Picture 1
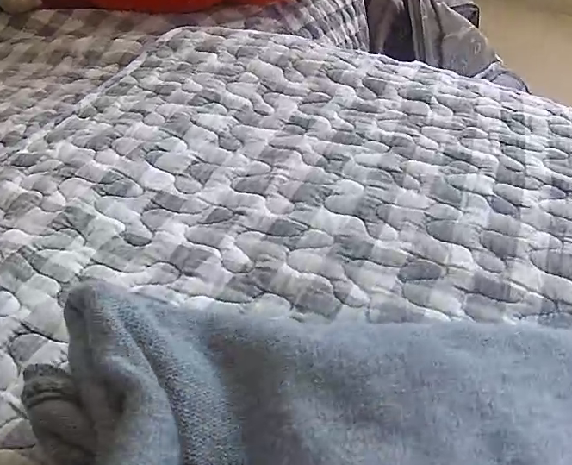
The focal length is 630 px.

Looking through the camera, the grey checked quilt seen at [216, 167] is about 0.340 m away.
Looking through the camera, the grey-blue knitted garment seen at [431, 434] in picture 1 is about 0.162 m away.
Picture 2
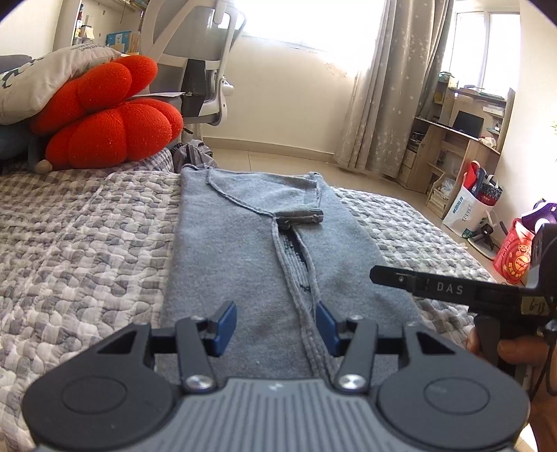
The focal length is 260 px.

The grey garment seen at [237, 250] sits 0.258 m from the camera.
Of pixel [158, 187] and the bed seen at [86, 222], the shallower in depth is the bed seen at [86, 222].
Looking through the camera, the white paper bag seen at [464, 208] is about 1.493 m away.
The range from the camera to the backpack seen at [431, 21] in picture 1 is 0.777 m.
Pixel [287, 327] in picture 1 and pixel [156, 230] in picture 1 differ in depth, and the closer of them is pixel [287, 327] in picture 1.
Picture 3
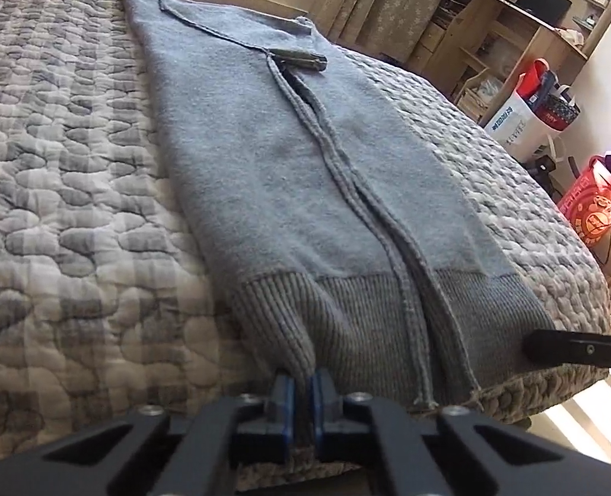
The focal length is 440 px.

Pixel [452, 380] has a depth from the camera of 0.200 m.
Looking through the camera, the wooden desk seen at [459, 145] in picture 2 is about 1.731 m away.
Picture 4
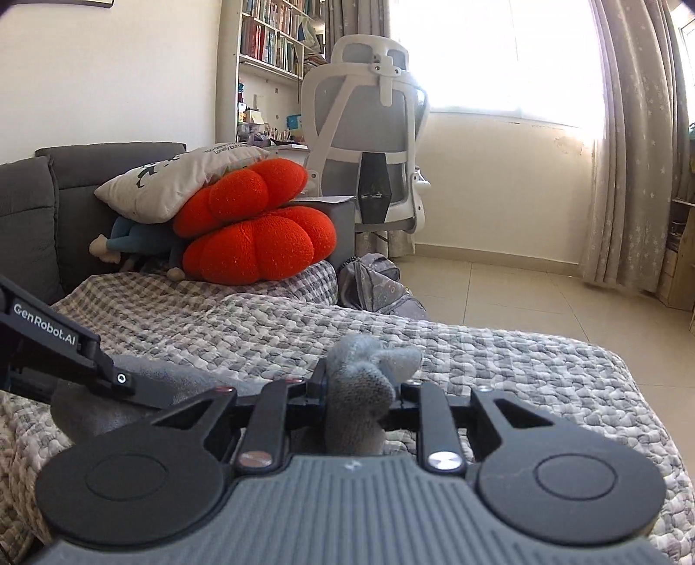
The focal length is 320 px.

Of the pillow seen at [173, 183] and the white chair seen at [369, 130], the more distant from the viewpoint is the white chair.
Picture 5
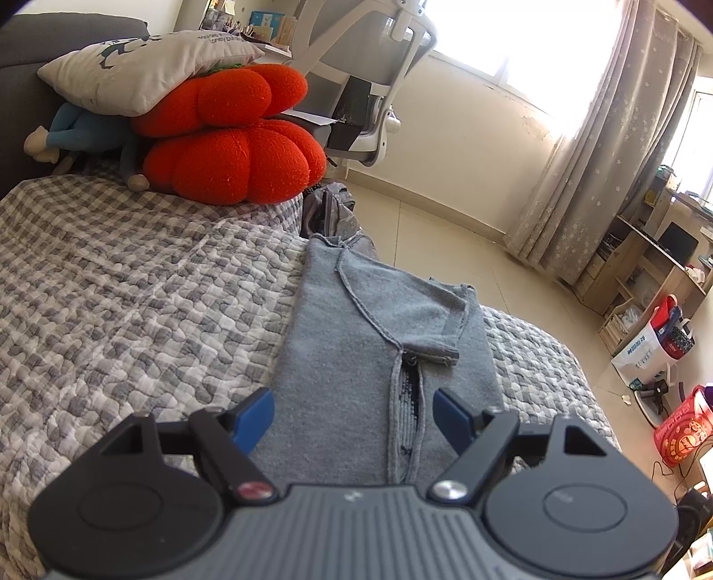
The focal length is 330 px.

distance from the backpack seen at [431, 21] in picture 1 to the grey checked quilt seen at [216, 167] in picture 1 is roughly 0.547 m
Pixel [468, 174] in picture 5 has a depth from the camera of 2.103 m.
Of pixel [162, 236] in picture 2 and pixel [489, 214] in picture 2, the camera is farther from pixel [489, 214] in picture 2.
